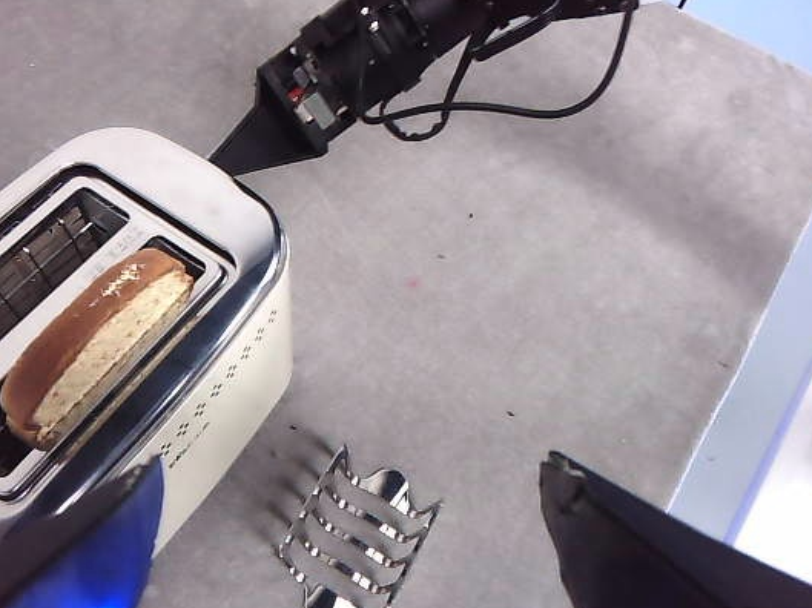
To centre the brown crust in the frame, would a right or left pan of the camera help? Left.
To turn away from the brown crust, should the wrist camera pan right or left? Right.
